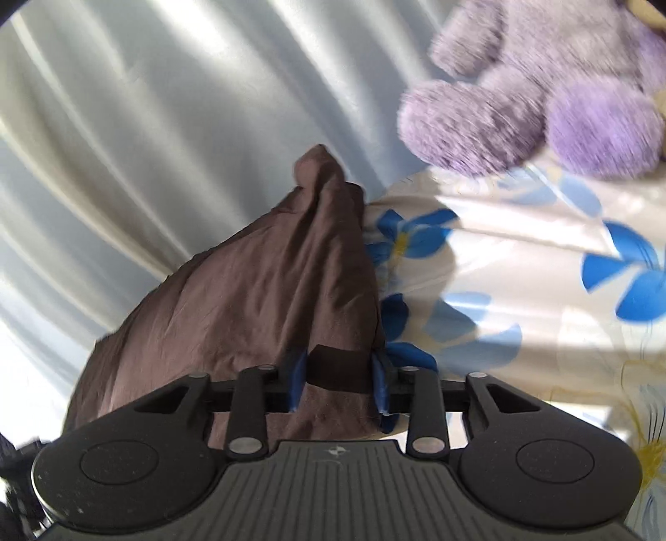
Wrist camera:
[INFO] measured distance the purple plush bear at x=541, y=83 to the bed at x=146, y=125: 48.8 cm
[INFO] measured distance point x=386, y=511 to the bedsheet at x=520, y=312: 13.4 cm
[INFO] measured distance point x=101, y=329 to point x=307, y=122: 64.2 cm
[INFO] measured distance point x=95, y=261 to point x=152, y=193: 19.8 cm
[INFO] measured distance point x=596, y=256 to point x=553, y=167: 9.7 cm
